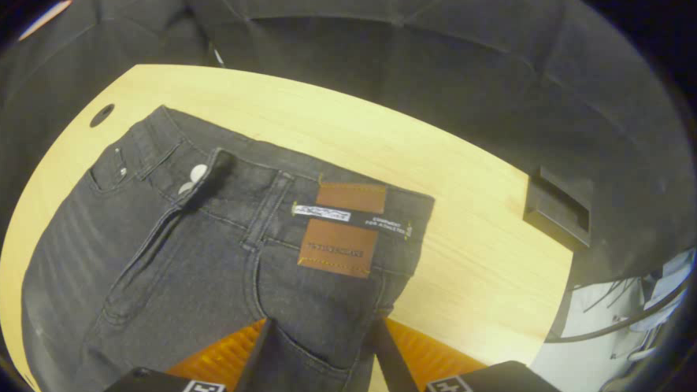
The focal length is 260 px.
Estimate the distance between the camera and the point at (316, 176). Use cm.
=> Roughly 16.7 centimeters from the viewpoint.
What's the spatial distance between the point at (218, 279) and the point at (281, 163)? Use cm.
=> That's roughly 9.7 centimeters.
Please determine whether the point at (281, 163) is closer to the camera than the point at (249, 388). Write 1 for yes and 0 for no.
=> 0
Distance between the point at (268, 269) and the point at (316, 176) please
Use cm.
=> About 7.5 centimeters, straight-line.
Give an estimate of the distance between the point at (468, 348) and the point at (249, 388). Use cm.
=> Approximately 13.1 centimeters.
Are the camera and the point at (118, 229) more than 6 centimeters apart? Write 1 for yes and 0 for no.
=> 1
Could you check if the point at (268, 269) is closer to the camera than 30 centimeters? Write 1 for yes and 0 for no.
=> 1
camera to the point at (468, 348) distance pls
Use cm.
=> Estimated at 11.9 centimeters.
